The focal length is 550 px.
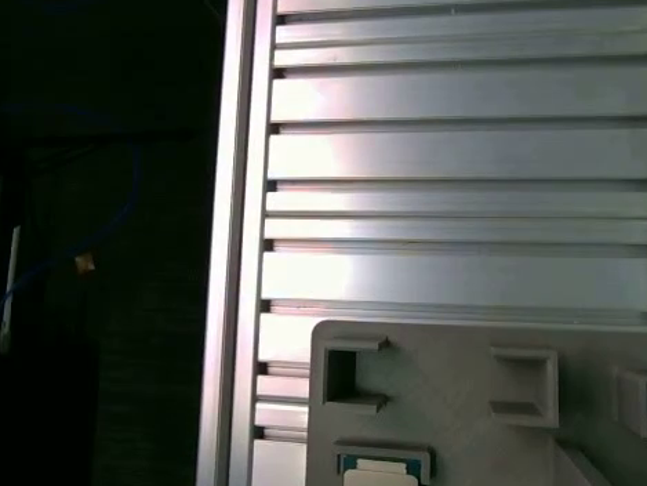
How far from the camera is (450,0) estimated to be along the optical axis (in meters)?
0.34

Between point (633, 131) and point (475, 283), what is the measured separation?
13.6 centimetres

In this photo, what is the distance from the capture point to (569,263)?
330mm

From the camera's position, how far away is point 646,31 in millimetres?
323

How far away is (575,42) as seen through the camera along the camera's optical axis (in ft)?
1.08

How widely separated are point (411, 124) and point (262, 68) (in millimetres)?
106

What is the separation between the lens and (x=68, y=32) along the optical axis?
135.2 cm

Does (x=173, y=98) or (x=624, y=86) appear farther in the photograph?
(x=173, y=98)

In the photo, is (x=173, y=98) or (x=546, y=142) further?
(x=173, y=98)

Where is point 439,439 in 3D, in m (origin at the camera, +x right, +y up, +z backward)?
(0.070, -0.119, -0.332)

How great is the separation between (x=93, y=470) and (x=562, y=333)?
1288mm

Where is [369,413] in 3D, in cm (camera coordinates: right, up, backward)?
(2.6, -9.8, -31.7)

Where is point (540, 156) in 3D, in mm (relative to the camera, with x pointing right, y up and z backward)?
(135, 54, -331)

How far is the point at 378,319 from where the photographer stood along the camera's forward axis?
13.53 inches

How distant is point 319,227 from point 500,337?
0.429 feet

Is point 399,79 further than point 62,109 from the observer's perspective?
No

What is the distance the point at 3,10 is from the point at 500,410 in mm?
1553

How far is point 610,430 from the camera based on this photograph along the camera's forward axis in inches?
12.61

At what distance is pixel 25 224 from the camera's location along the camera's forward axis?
52.77 inches

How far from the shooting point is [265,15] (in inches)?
14.19

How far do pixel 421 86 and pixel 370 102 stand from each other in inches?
1.34
